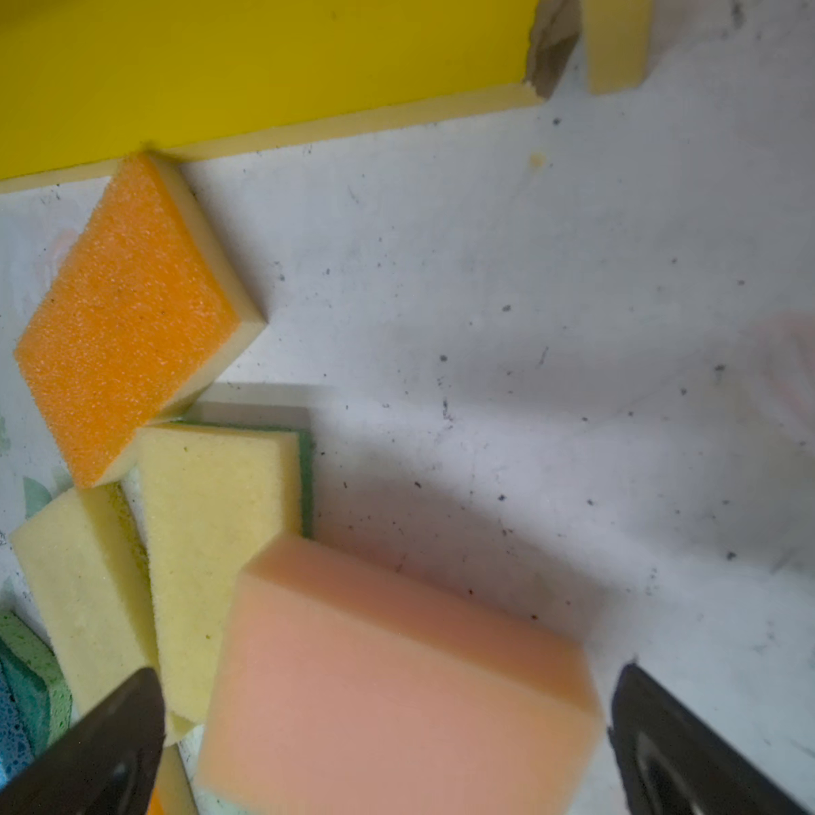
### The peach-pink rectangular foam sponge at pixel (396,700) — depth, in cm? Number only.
12

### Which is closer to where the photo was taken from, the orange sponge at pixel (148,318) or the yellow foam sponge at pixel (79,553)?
orange sponge

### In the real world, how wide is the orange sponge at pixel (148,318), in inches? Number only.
3

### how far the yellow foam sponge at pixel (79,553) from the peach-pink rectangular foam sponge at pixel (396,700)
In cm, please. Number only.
17

